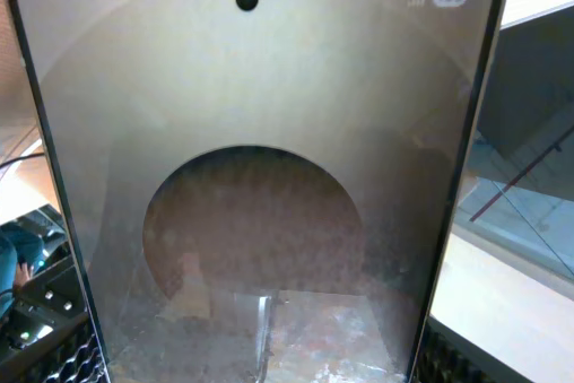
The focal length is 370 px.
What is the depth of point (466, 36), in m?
0.062
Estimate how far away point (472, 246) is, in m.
2.150
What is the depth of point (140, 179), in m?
0.075
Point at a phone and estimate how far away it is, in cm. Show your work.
Pixel: (255, 203)
Edges: (60, 202), (453, 202)
Size in the image = 453 - 60 = 393 px
True size: about 8.2 cm
Distance from the camera = focal length * true size / size in the image = 370 * 8.2 / 393 = 7.7 cm
